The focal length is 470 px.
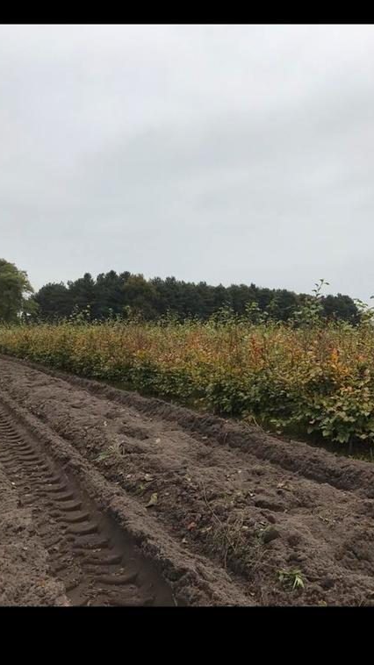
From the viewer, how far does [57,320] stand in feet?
70.5

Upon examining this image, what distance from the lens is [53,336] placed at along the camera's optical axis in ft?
56.0

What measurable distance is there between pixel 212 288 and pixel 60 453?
54667 millimetres

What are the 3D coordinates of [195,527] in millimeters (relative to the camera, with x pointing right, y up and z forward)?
(60, -1432, 3477)

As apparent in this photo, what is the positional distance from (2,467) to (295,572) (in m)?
3.54

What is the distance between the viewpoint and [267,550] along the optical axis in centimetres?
303

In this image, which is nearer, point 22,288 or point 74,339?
point 74,339

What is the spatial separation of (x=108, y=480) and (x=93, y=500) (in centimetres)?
46

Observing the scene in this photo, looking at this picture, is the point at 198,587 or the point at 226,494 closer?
the point at 198,587

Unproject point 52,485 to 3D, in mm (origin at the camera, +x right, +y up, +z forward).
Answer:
(-1324, -1503, 4611)

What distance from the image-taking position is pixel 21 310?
62.9 metres

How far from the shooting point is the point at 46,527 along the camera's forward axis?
12.0 feet

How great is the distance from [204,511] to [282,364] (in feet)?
9.84

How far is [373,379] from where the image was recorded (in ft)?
16.9

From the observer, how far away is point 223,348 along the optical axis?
25.9 ft

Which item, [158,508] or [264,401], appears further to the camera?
[264,401]

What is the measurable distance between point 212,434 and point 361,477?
86.6 inches

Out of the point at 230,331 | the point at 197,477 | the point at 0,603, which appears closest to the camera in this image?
the point at 0,603

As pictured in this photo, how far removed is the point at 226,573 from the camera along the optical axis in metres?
2.90

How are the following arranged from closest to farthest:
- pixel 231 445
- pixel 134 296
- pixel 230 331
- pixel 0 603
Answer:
pixel 0 603, pixel 231 445, pixel 230 331, pixel 134 296

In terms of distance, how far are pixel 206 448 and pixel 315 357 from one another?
1777 millimetres

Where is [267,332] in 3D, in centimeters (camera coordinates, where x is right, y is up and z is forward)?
(140, 1, 818)

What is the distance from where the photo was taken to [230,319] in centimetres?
970
